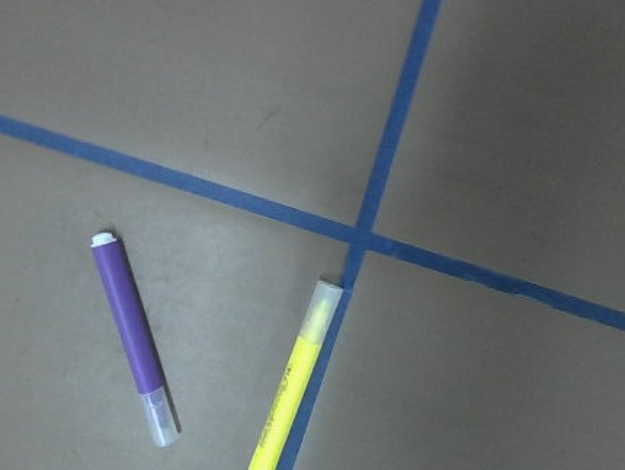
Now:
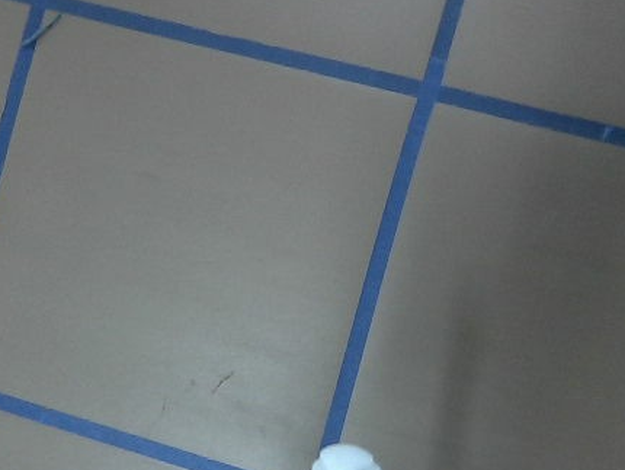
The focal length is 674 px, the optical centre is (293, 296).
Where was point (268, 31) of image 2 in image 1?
out of view
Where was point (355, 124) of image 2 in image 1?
out of view
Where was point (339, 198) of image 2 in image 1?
out of view
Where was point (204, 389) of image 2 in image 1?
[249, 123]
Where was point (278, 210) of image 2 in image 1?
out of view
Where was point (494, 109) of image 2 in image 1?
out of view
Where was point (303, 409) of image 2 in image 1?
[351, 146]
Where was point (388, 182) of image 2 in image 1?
out of view
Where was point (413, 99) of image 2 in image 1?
out of view
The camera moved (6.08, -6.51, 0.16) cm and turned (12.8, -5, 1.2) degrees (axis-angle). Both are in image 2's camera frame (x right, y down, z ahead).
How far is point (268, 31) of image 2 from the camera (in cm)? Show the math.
Match in image 1: out of view, so can't triangulate
Depth ~ 39.4 cm
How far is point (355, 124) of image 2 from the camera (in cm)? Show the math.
Match in image 1: out of view, so can't triangulate
Depth ~ 38.8 cm
